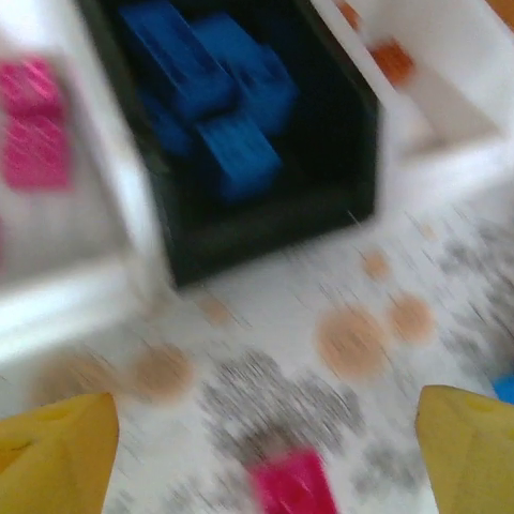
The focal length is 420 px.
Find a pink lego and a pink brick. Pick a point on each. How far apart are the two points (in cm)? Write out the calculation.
Pink lego: at (291, 486), depth ≈ 18.1 cm
Pink brick: at (34, 163), depth ≈ 21.8 cm
Difference in the image plane ≈ 20.0 cm
Depth difference = 21.8 − 18.1 = 3.7 cm
Total distance = √(difference in the image plane² + depth difference²) = √(20.0² + 3.7²) = 20.3 cm
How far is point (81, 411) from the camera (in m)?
0.08
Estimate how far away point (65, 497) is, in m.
0.07
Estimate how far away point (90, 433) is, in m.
0.08
